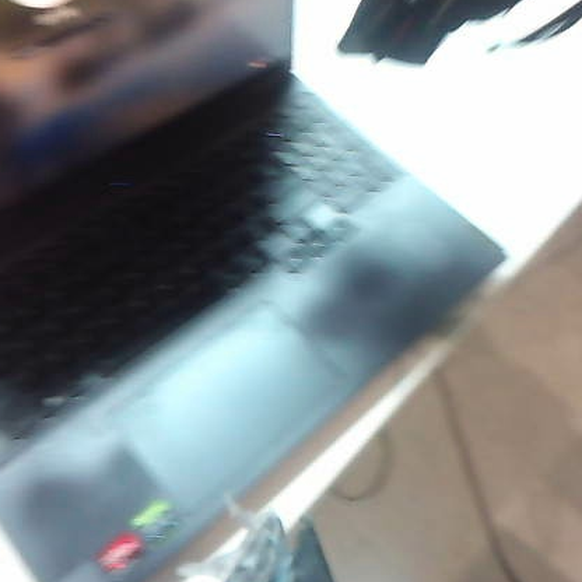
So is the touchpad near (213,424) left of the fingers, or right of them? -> left
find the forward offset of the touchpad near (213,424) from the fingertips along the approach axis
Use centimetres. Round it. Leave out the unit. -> 22
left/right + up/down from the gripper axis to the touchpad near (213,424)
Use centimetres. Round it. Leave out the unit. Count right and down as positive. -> -7, 17
